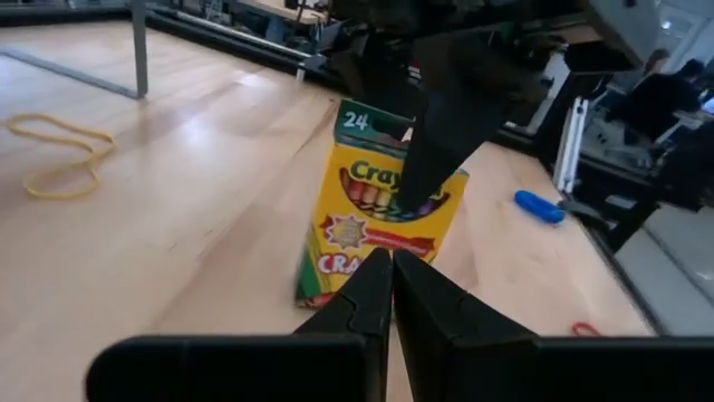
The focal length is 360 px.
Operator: how far apart point column 277, row 28 and point column 41, row 31
I need it in centimeters. Answer in a sentence.
Robot: The distance is about 172.7cm.
Operator: How much distance separates the camera from point column 523, row 137? I need it in centimeters. Tell me briefly.
Robot: 60.0cm from the camera.
Operator: Depth estimate for point column 681, row 385, please. I need it in centimeters. Tell me briefly.
Robot: Somewhere near 3.6cm.
Operator: depth check: point column 425, row 61 beyond point column 37, row 289? Reply YES or NO.
Robot: NO
Operator: Can you measure point column 523, row 137 to point column 37, row 289? I need it in centimeters. Tell me briefly.
Robot: 62.5cm or so.
Operator: So how far away from us is point column 296, row 259 in this picture? I need it in centimeters. Answer in a sentence.
Robot: It's about 24.3cm away.
Operator: In this picture, how far from the camera is point column 41, row 31? I need it in centimeters. Tell me briefly.
Robot: Close to 45.5cm.
